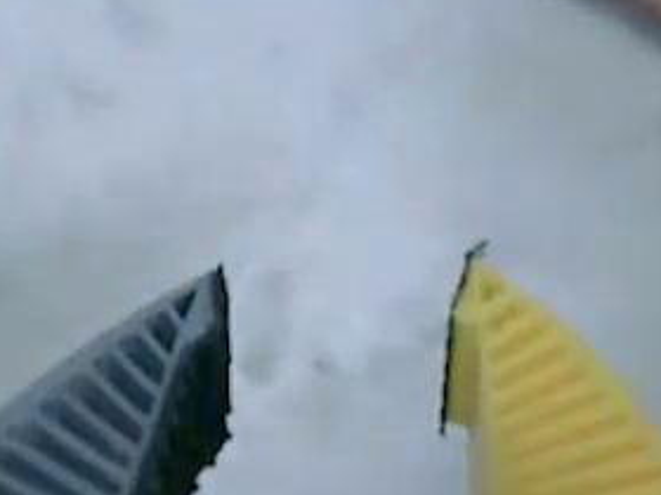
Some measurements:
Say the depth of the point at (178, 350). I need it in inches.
I'd estimate 4.5 in.

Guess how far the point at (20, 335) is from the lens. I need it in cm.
20.8 cm.

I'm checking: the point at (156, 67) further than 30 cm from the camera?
No.

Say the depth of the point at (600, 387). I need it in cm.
Depth: 11.3 cm.

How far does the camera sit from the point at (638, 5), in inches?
Its depth is about 7.3 in.

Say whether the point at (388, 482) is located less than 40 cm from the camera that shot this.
Yes.

